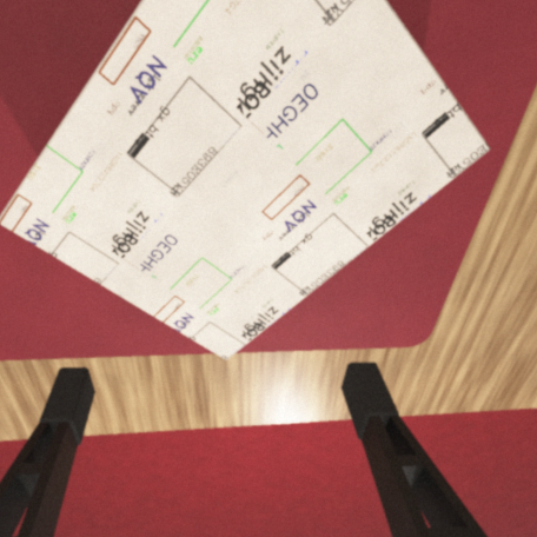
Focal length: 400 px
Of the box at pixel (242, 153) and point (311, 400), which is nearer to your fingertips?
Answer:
The closer one is the box.
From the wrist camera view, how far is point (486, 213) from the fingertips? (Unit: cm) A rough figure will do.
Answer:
Roughly 24 cm.
